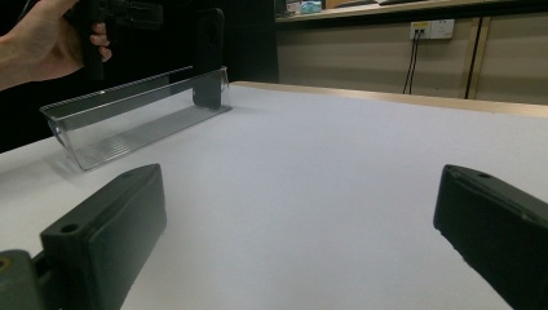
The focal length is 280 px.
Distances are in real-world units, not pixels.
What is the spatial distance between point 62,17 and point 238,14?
43.81 inches

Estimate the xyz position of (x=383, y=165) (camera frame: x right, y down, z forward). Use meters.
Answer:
(0.108, 0.011, 0.277)

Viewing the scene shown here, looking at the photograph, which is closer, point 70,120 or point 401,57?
point 70,120

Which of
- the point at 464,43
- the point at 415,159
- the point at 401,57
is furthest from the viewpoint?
the point at 401,57

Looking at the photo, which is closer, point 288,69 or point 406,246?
point 406,246

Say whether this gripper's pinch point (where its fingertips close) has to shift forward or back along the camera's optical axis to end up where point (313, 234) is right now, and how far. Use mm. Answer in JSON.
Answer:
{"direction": "forward", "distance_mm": 96}

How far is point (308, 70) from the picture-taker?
1.736 meters

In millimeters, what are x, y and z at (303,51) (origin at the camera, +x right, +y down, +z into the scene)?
(178, -629, 1701)

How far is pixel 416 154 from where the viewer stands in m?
0.287

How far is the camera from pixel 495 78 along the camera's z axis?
4.100 ft

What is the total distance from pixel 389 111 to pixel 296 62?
1.454 m

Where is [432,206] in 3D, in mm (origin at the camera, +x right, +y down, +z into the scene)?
(123, 40, 217)

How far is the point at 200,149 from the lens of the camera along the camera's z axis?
0.370 meters

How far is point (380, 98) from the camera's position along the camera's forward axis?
496 millimetres

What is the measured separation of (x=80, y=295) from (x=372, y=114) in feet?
1.299

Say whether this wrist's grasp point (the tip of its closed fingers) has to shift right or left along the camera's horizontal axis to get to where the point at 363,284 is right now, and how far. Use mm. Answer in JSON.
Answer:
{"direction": "right", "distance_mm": 45}

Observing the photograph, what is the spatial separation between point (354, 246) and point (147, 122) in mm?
326

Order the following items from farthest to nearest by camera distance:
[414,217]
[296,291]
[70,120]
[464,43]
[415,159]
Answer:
[464,43] → [70,120] → [415,159] → [414,217] → [296,291]

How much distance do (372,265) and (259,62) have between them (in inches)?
56.80

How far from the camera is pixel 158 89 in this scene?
1.306 feet

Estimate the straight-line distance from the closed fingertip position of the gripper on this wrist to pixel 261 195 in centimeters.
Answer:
15.3

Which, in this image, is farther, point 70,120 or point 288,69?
point 288,69

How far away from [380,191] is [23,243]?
0.313m

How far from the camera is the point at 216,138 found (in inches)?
15.44

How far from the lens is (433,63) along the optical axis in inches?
52.82

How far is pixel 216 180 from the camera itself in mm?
295

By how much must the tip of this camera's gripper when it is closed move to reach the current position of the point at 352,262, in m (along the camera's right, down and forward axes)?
(0.042, 0.064, 0.069)
